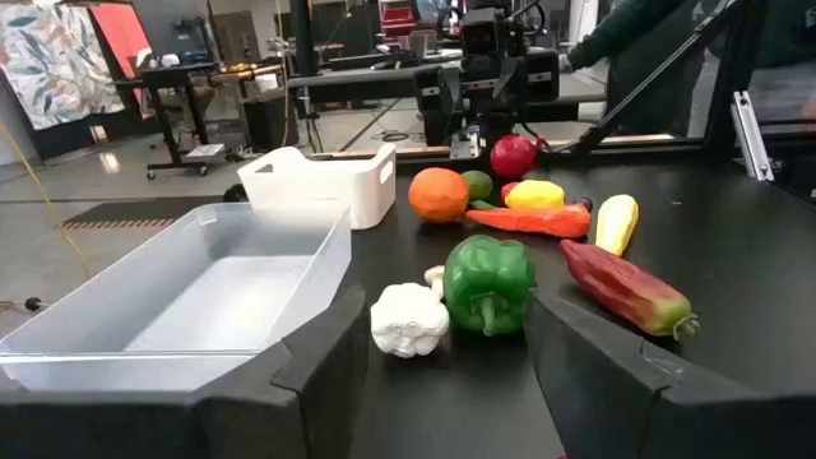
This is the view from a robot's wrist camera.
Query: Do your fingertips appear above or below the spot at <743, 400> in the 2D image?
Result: Above.
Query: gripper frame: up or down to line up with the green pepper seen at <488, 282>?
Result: Down.
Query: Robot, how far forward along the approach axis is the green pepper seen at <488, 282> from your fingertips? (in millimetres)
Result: Approximately 177 mm.
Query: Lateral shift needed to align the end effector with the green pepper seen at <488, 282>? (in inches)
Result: Right: 1.8 in.
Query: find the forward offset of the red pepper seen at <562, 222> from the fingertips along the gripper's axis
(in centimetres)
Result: Approximately 34.4 cm.
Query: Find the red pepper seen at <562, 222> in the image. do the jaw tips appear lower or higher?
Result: Lower.
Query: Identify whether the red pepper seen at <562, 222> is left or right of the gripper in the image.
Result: Right.
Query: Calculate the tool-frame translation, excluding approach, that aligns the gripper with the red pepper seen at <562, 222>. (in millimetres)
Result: Right: 159 mm / down: 91 mm.
